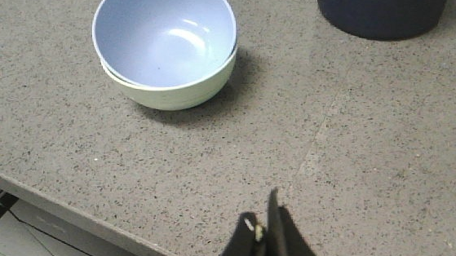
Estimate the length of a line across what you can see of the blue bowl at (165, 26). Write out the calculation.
True span ~ 13.2 cm
Opposite edges: (92, 29), (236, 29)
Span in pixels = 236 - 92 = 144 px
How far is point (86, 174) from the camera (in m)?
0.364
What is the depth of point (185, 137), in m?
0.388
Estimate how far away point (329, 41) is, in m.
0.478
